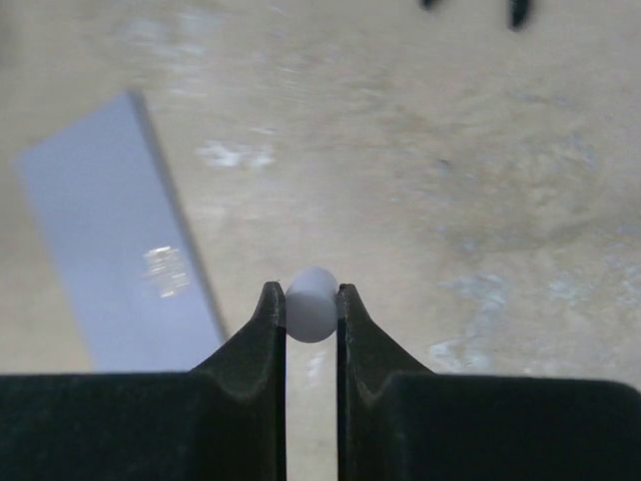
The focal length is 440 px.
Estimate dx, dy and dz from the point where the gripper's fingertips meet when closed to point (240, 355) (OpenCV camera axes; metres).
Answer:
(-0.015, -0.003, -0.053)

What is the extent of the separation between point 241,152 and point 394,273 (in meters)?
0.108

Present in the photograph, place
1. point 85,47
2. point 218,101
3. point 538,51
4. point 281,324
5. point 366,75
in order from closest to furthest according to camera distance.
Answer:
point 281,324, point 538,51, point 366,75, point 218,101, point 85,47

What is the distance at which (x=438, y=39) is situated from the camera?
21.0 centimetres

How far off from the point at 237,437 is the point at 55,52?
0.303m

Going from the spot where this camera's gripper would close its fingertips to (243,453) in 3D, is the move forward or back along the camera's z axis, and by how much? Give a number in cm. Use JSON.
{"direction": "back", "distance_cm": 8.0}

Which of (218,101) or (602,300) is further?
(218,101)

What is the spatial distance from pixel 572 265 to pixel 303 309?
143 millimetres

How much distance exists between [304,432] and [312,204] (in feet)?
0.448

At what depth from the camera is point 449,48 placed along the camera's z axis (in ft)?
0.686

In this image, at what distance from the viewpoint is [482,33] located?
20.4cm

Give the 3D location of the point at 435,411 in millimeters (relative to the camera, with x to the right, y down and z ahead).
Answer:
(11, 17, 43)

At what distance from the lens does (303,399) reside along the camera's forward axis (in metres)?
0.257

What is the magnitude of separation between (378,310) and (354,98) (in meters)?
0.113

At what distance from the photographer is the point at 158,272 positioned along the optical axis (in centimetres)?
27.1

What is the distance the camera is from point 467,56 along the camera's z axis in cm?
20.7

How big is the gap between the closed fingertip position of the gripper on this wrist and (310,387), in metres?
0.122

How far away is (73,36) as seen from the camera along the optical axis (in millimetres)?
269

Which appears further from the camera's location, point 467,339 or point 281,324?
point 467,339

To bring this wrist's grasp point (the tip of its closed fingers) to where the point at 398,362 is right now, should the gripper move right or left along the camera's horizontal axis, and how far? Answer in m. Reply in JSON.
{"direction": "right", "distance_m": 0.019}

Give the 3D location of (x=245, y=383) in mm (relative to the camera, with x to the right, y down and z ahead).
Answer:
(-14, 26, 78)

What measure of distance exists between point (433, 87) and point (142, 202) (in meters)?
0.182

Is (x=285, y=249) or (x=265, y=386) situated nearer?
(x=265, y=386)

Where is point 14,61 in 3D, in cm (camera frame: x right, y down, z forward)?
(-20.3, -11.8, 28.5)

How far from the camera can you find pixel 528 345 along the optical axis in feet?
0.711

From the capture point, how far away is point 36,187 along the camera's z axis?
29.4 centimetres

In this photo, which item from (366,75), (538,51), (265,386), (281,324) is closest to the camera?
(265,386)
